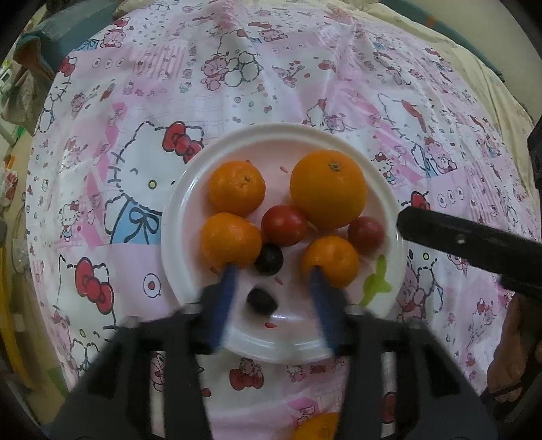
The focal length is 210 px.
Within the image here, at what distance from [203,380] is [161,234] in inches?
4.59

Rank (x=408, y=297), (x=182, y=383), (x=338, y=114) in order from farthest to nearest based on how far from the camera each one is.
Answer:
(x=338, y=114) > (x=408, y=297) > (x=182, y=383)

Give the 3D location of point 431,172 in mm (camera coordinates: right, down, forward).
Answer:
(204, -58, 206)

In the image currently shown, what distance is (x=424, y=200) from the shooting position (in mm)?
175

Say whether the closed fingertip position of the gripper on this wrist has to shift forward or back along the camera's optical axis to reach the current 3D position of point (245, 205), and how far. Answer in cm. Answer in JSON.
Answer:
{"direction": "forward", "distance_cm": 2.0}

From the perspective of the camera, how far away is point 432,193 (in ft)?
0.640

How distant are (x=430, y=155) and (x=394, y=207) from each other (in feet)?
0.446

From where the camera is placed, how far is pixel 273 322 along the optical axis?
5.49 inches

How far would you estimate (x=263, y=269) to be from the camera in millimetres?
151

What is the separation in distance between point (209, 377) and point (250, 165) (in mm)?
170

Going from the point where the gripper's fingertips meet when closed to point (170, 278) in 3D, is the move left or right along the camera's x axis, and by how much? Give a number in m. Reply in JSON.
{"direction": "left", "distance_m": 0.067}

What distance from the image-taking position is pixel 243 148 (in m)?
0.175

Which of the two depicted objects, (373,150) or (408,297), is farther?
(373,150)

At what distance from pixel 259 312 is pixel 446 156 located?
12.16 inches

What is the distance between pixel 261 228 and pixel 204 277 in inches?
2.17

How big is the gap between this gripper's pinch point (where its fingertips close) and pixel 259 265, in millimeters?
22

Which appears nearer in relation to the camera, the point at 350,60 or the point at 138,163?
the point at 138,163

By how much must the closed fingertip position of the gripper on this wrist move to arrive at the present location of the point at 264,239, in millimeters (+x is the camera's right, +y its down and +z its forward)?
(-6, -18, 24)

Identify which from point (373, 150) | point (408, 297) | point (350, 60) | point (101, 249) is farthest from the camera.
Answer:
point (350, 60)

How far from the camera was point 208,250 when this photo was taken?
0.428ft

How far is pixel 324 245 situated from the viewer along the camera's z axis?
0.141 metres

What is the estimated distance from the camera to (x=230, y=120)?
0.196 m

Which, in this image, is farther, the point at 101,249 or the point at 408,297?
the point at 408,297

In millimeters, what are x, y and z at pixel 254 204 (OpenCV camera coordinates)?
(-13, -10, 154)

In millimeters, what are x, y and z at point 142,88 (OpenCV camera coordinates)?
(-166, -165, 191)

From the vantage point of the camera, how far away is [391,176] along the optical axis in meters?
0.185

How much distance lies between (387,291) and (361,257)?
0.038 m
